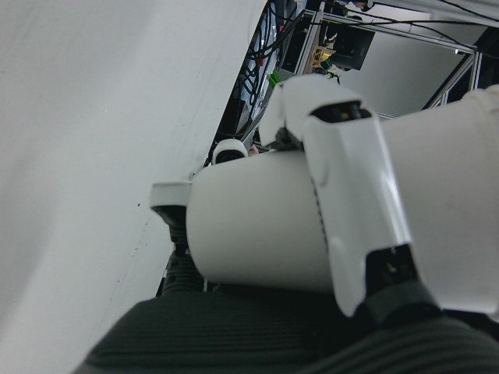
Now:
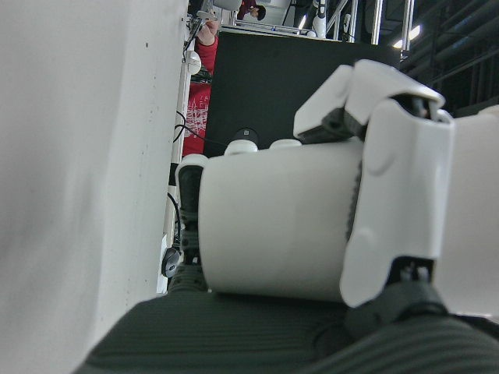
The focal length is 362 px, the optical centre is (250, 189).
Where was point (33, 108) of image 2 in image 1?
[5, 272]
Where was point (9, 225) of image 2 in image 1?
out of view
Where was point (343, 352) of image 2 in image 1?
on the gripper
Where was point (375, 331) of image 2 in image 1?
on the gripper
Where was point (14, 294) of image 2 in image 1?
out of view
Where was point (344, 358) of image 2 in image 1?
on the gripper
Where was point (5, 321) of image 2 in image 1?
out of view
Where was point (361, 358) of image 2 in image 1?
on the gripper
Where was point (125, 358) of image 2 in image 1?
on the gripper
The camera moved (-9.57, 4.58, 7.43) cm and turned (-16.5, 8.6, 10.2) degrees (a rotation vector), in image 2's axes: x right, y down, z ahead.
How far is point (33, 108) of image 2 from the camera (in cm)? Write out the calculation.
Match in image 1: (5, 272)
Lens distortion: small
Without the rotation = (5, 272) rotated by (16.5, -8.6, -10.2) degrees = (-59, 220)
Parallax in y = 220 − 108 = 112 px
Pixels from centre = 220 − 189 = 31 px
Depth = (focal length × move down − pixels from centre × move ahead) / parallax = (362 × 4.58 − 31 × 7.43) / 112 = (1657.96 − 230.33) / 112 = 1427.63 / 112 = 12.7 cm
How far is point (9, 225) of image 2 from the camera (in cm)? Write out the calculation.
Match in image 1: out of view, so can't triangulate
Depth by eye ≈ 12.0 cm
